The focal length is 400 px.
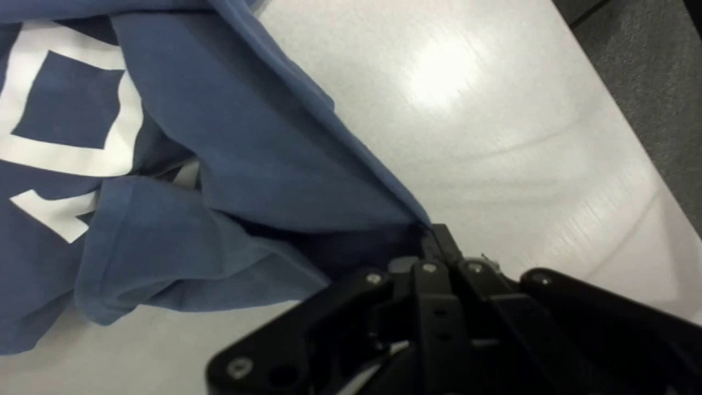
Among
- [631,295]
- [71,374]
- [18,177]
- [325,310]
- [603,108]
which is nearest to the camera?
[325,310]

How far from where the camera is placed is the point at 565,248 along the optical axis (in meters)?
0.388

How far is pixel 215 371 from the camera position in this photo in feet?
0.277

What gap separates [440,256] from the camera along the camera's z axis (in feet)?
0.452

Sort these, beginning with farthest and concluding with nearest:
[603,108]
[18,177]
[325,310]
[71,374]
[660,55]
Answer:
[660,55]
[603,108]
[71,374]
[18,177]
[325,310]

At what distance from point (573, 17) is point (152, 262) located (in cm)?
123.8

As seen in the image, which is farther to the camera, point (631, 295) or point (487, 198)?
point (631, 295)

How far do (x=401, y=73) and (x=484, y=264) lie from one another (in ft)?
0.717

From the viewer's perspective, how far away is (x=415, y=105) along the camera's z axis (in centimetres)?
32.1

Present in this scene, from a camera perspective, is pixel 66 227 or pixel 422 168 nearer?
pixel 66 227

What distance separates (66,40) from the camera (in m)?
0.243

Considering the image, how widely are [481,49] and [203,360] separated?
0.340m

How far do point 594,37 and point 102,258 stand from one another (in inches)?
51.57

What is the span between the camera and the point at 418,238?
157mm

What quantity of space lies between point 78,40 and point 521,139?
1.093 feet

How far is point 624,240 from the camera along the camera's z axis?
1.309ft

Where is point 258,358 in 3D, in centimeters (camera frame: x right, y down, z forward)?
(-2.1, 3.5, 8.9)

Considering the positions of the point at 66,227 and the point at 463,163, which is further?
the point at 463,163

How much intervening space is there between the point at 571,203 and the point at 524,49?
15.0 cm

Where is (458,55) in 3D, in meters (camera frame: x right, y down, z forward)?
(0.084, -0.113, 0.319)

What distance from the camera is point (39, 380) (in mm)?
306

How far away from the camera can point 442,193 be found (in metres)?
0.345

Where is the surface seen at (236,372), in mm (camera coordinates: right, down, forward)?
(-24, 37, 85)
